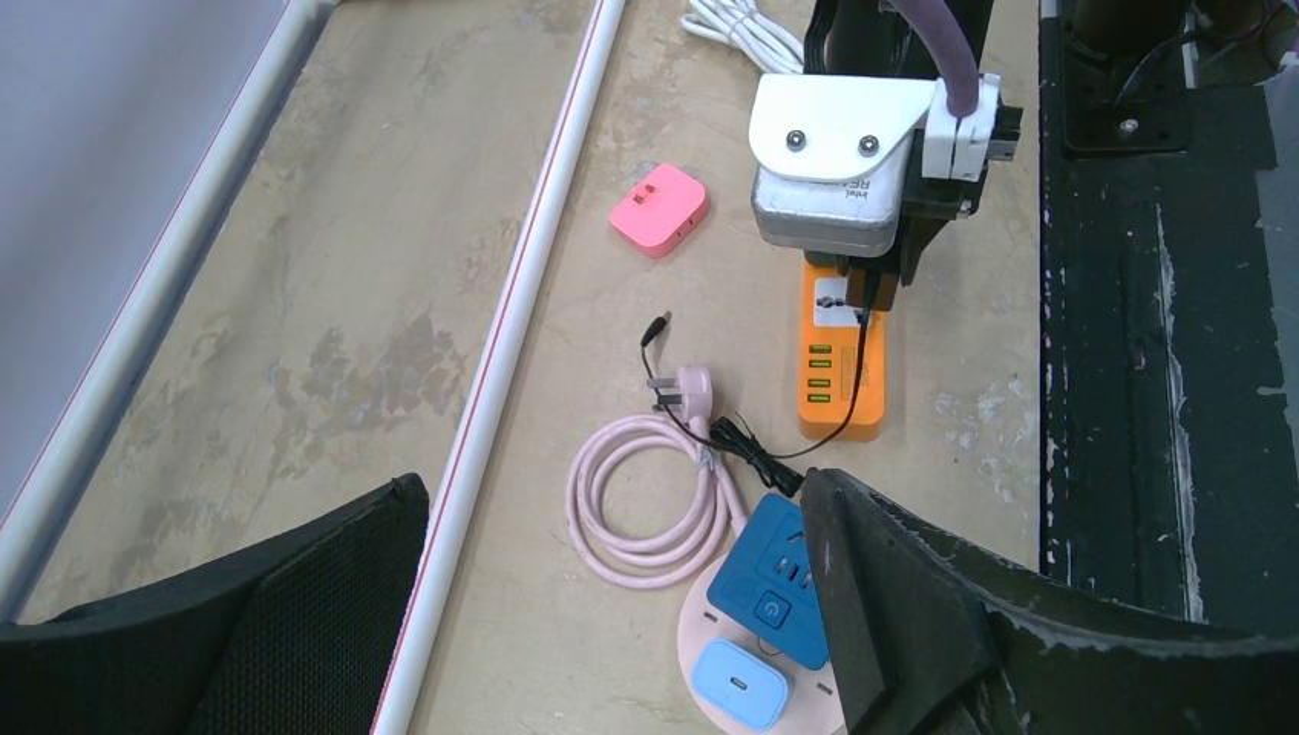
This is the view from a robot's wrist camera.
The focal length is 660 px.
Would the camera flash's light be stronger by the time it reached the plug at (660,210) than at the blue socket adapter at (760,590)?
=> no
Suppose a depth sensor's output is colored so far things are bright and near things are dark. Which of the blue socket adapter or the plug shows up darker?
=> the blue socket adapter
Trimming the image upward from its lower edge, which of the orange power strip or the plug is the first to be trimmed off?
=> the orange power strip
If this photo were flipped upside down, would the plug appear below the orange power strip?
=> yes
